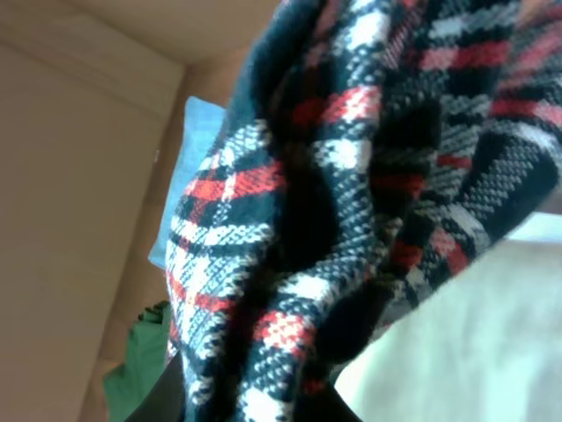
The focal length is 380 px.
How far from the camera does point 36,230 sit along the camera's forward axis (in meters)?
0.62

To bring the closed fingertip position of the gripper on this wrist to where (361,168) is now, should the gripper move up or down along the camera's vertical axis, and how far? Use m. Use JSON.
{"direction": "up", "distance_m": 0.041}

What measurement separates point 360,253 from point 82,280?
732 millimetres

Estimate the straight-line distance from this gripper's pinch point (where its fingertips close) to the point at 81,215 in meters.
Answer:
0.67

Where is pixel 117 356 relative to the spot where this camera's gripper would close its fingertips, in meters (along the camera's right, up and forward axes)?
(-0.279, -0.222, 0.550)

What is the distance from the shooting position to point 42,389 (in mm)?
660

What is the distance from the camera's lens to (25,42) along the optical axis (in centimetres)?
57.0

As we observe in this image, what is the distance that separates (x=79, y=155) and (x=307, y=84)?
68.4cm

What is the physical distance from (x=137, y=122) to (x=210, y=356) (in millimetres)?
711

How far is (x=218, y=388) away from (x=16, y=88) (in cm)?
69.4

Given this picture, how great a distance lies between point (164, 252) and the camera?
496 mm

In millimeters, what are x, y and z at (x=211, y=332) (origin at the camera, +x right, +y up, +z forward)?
(-12, -20, 62)

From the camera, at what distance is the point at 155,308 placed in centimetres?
51.4

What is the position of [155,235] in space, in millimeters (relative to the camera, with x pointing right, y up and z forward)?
(-221, -42, 650)

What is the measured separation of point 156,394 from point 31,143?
2.230 ft

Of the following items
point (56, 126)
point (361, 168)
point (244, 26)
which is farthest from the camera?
point (56, 126)

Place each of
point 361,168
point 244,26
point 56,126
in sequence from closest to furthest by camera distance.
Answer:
point 361,168 < point 244,26 < point 56,126

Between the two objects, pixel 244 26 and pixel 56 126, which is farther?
pixel 56 126

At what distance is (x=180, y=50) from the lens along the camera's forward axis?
661 millimetres

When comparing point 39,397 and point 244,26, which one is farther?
point 39,397

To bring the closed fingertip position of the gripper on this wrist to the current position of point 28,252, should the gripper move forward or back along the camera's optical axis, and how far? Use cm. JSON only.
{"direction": "forward", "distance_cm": 52.0}

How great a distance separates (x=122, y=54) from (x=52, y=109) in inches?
6.23

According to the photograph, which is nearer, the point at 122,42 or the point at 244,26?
the point at 244,26

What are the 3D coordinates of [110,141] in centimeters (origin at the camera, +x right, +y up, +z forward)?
(-31.2, 12.7, 67.1)

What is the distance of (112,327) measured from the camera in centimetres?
68.6

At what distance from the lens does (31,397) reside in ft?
2.13

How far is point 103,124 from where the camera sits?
66.0 centimetres
